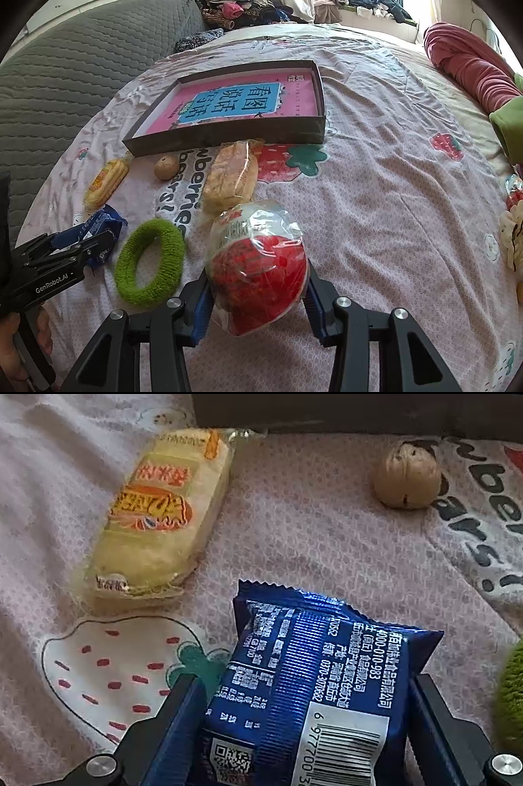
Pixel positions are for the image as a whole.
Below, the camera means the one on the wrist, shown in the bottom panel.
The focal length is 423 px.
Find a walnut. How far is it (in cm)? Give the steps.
Location: (407, 478)
Endpoints: (384, 456), (432, 504)
Size in the image = √((432 − 384)² + (504 − 456)²) = 68 px
Real size ≈ 3.1 cm
Depth = focal length × real size ÷ size in the image = 423 × 3.1 ÷ 68 = 19.3 cm
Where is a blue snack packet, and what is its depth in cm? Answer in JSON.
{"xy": [307, 712], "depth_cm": 10.6}
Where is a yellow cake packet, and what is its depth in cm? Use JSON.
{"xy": [158, 522], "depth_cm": 14.5}
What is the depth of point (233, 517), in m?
0.18
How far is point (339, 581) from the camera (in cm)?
16.4
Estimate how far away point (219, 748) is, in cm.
10.2
